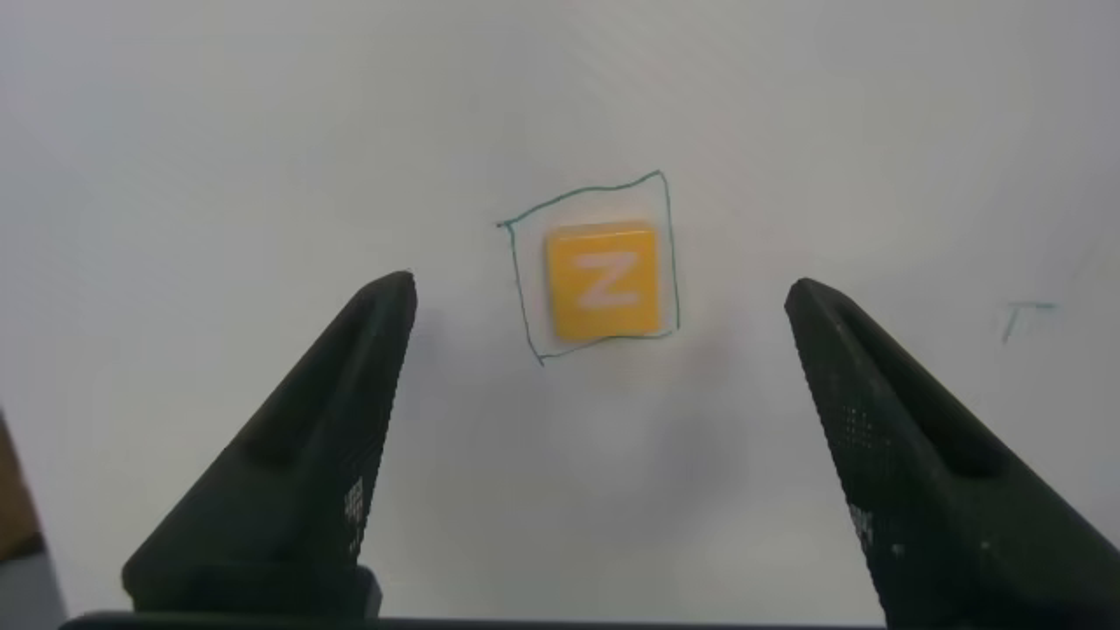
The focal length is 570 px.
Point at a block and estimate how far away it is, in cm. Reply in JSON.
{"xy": [601, 254], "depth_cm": 16.0}
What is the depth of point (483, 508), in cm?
20.1
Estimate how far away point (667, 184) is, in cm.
16.5
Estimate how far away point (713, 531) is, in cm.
20.8
